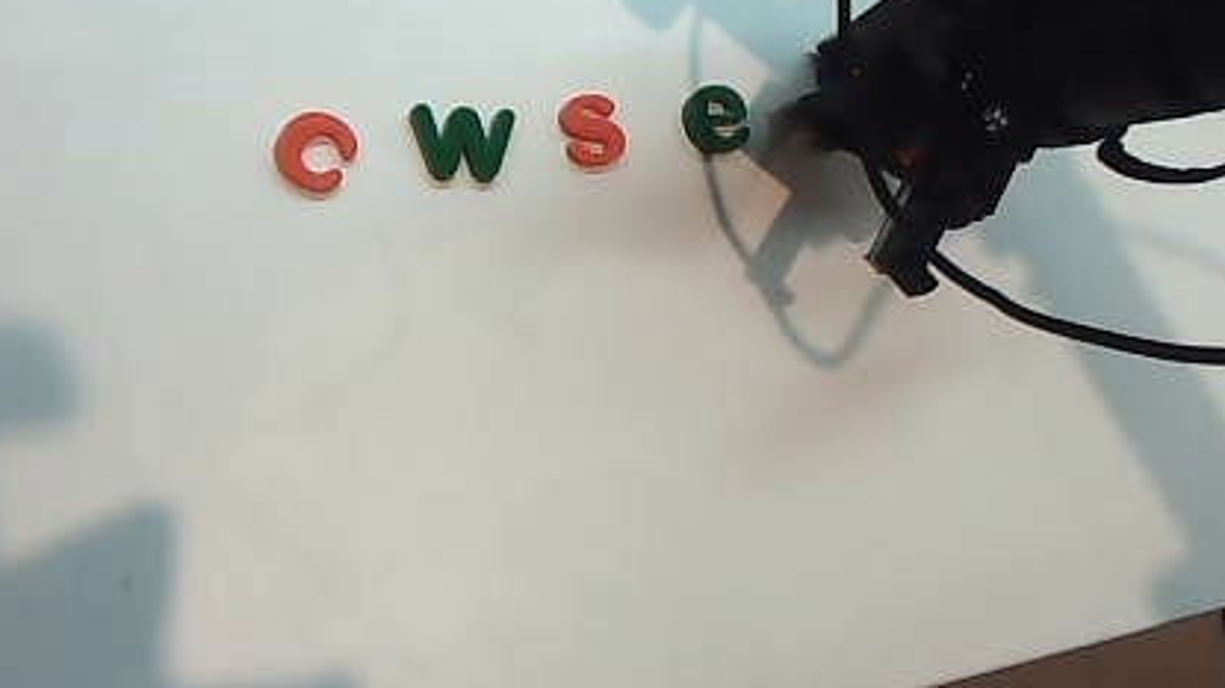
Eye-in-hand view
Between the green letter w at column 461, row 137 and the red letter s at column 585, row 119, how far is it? roughly 42mm
